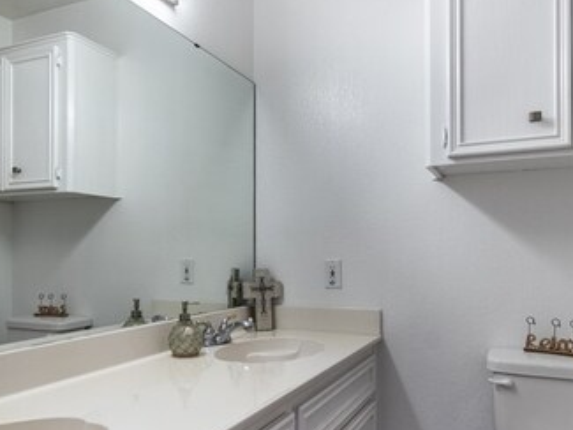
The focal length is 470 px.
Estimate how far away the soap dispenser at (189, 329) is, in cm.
150.3
